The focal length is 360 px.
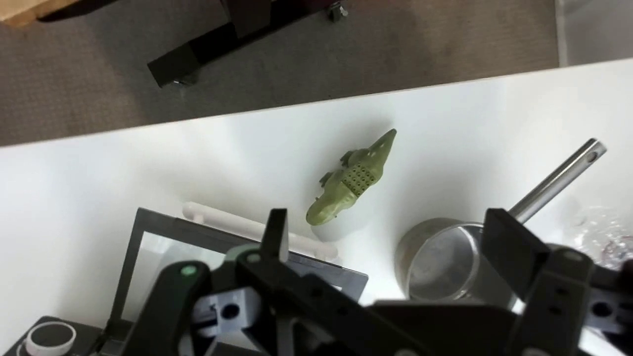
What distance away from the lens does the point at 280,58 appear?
1151 millimetres

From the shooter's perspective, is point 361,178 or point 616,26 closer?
point 361,178

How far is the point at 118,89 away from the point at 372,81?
80.2 cm

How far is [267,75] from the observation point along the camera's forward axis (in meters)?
1.15

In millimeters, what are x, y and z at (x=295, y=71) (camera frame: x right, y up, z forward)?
(-73, 347, 1161)

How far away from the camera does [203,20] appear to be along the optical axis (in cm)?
112.3

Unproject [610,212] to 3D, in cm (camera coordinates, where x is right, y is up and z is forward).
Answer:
(45.2, -5.1, 56.2)

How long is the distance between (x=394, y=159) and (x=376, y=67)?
77.4 centimetres

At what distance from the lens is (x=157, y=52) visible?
112.2cm

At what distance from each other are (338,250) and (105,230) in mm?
302

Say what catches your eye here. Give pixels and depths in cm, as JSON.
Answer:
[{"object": "handle", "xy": [559, 182], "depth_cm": 45.3}]

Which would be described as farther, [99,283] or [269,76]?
[269,76]

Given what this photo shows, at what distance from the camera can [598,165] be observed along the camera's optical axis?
1.801 ft

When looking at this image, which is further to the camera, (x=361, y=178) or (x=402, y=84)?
(x=402, y=84)

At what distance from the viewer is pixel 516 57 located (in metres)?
1.24

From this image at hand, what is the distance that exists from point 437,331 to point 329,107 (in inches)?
16.31

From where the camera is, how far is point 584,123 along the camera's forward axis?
0.54 metres

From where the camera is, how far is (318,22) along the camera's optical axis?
45.36 inches
